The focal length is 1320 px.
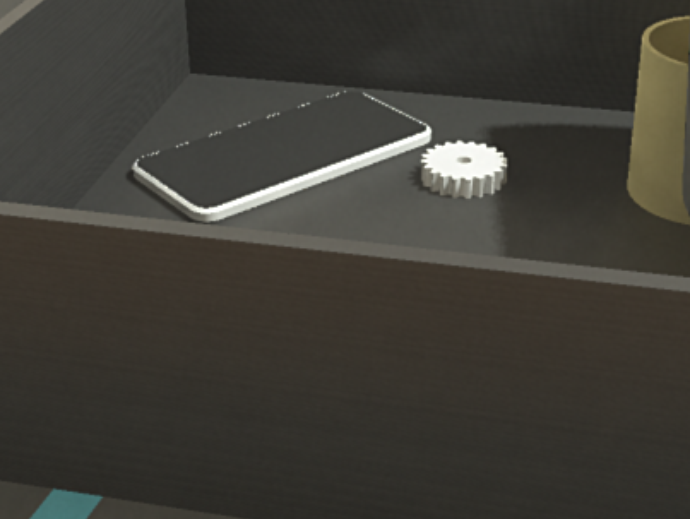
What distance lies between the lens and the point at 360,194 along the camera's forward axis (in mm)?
710

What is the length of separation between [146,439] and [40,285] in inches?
2.78

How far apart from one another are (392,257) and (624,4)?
398 mm

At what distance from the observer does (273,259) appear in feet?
1.431

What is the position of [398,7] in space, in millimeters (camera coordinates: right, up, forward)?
(32, 153, 799)

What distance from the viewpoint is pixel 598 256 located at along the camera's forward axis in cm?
65.2

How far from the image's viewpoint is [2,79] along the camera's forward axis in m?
0.606

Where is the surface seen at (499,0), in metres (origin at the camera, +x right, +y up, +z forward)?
(0.092, 0.154, 0.781)

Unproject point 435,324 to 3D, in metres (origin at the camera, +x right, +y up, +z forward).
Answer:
(0.030, -0.021, 0.434)

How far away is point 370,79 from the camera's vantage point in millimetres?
827

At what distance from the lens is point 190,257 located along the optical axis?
444 mm

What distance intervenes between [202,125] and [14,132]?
0.584 feet

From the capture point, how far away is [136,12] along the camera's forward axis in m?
0.754

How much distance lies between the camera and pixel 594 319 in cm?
41.9

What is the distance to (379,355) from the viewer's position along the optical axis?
446mm
